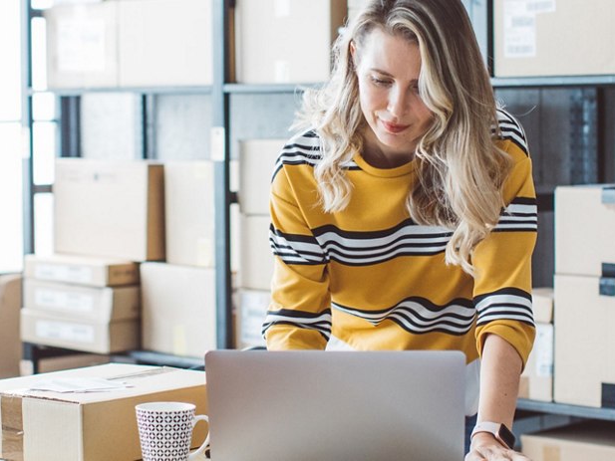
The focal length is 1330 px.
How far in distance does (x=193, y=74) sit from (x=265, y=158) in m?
0.38

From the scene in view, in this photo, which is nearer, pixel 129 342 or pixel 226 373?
pixel 226 373

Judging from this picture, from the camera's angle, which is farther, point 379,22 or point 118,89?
point 118,89

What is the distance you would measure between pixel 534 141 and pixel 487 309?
204 cm

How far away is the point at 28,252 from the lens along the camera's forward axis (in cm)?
420

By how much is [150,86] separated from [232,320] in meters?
0.74

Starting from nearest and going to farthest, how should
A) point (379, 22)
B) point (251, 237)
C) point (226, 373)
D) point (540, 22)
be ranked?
point (226, 373), point (379, 22), point (540, 22), point (251, 237)

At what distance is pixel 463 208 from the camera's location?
170 centimetres

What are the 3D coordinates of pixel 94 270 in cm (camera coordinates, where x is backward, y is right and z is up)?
(-390, -63, -12)

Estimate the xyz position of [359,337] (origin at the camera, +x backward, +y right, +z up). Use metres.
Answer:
(-1.93, 0.07, -0.15)

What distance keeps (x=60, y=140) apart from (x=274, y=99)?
0.91 metres

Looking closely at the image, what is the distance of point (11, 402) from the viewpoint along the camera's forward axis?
1.84 metres

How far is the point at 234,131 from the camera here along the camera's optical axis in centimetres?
446

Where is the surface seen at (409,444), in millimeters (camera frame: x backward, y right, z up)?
(-1419, 108, -228)

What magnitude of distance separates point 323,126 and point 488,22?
147 cm

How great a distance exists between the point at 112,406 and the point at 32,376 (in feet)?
0.91

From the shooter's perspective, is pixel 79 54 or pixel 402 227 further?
pixel 79 54

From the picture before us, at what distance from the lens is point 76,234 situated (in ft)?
13.4

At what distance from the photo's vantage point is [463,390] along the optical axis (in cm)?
139

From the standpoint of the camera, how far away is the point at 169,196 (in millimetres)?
3896

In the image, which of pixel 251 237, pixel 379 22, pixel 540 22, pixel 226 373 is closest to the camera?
pixel 226 373

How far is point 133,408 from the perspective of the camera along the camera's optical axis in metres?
1.83

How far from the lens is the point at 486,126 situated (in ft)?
5.66
